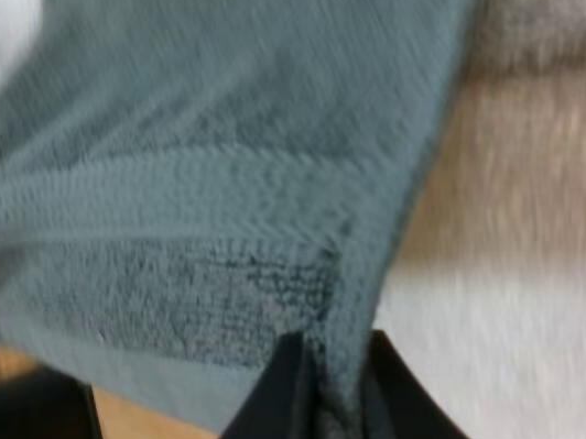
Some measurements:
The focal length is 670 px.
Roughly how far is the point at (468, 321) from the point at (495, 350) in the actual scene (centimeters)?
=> 1.2 centimeters.
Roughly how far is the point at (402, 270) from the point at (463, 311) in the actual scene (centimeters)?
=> 2.6 centimeters.
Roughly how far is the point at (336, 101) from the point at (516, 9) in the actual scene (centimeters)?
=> 6.7 centimeters.
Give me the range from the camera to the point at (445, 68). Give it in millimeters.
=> 202 millimeters.
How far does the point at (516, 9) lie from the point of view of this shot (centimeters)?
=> 18.1 centimeters.
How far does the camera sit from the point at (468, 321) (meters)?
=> 0.217 meters.
